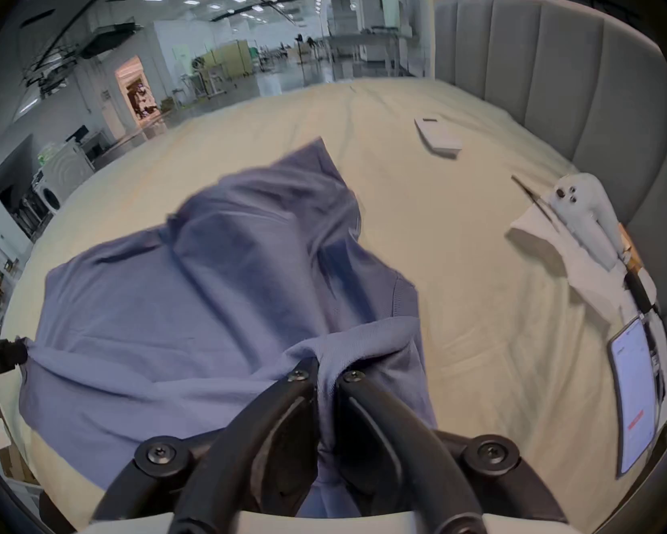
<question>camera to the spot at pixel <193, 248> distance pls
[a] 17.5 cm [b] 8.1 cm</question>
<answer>a</answer>
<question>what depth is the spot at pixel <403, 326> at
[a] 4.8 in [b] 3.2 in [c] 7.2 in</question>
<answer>a</answer>
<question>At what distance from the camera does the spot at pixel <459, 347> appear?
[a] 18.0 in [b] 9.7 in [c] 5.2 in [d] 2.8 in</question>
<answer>c</answer>
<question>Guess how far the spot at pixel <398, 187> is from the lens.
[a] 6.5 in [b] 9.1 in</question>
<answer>b</answer>
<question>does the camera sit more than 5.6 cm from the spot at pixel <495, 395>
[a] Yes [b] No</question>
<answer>a</answer>
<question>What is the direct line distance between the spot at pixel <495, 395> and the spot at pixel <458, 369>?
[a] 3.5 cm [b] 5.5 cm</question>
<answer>a</answer>
